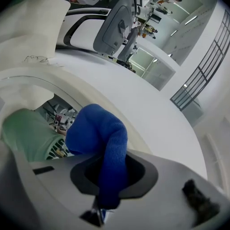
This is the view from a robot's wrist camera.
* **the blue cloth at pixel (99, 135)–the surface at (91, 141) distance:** 1.6 cm
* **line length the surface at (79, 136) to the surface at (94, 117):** 4.2 cm
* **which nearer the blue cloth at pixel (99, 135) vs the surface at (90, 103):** the blue cloth at pixel (99, 135)
